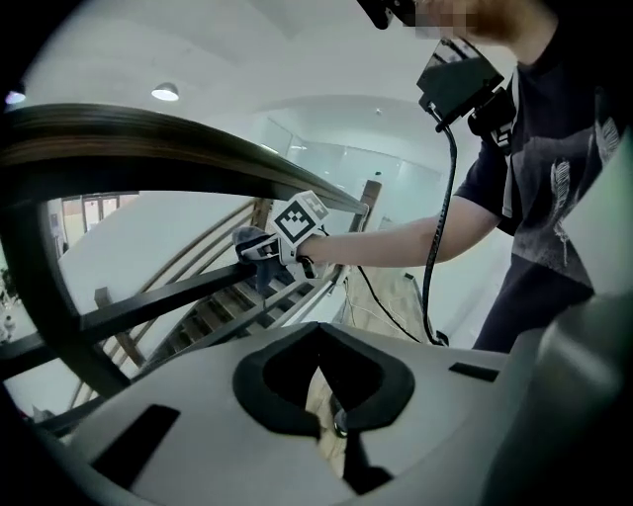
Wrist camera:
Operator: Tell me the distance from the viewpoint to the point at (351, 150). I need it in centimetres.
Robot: roughly 304.0 cm
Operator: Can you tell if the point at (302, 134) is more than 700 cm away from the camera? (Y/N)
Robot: N
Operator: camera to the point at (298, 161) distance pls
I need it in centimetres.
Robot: roughly 367.8 cm
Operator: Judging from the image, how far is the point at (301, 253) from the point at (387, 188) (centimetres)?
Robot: roughly 332.1 cm
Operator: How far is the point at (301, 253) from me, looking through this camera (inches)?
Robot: roughly 10.7 in
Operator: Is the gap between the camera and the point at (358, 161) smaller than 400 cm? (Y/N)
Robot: Y
